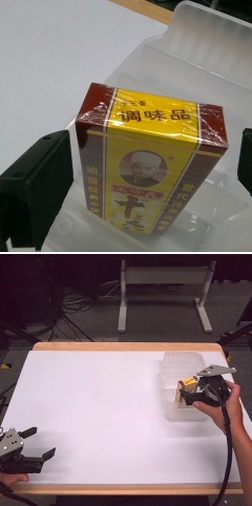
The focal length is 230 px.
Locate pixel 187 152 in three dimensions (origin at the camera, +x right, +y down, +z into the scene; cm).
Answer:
(2.5, 1.1, 9.2)

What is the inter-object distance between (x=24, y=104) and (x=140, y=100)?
0.19 m

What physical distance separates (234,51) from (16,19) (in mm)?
287

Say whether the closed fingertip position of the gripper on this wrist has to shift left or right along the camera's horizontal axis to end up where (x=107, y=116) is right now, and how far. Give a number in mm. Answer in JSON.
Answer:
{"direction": "left", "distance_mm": 21}

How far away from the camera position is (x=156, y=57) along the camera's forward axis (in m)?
0.22

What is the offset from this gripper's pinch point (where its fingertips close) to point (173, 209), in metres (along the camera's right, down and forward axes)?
(0.015, 0.045, 0.026)

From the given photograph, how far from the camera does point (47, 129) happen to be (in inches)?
9.21

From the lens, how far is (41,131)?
0.760 feet

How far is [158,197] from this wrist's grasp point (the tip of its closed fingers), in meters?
0.04

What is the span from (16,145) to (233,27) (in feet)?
0.76

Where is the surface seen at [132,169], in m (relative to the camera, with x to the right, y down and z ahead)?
(0.003, 0.021, 0.109)

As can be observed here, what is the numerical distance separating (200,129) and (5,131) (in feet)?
0.66

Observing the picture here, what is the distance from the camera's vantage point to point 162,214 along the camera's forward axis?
0.15m

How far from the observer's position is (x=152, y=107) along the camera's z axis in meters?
0.10

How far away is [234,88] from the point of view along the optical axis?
206 millimetres

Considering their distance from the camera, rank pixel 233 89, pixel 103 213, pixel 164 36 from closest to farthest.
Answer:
pixel 103 213
pixel 233 89
pixel 164 36

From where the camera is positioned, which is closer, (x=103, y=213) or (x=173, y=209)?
(x=173, y=209)

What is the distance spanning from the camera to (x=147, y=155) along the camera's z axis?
98 millimetres

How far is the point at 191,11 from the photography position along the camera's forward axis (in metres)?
0.21

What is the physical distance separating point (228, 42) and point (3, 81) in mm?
242

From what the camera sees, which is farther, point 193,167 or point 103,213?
point 103,213

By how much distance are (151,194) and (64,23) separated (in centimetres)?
28.8

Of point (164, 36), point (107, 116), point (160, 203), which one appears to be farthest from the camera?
point (164, 36)

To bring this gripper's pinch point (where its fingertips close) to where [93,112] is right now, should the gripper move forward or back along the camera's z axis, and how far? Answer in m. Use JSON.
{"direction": "back", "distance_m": 0.020}

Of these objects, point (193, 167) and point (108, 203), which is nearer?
point (193, 167)

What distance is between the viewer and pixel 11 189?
63 millimetres

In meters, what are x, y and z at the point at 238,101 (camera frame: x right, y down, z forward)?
(0.110, -0.024, 0.216)
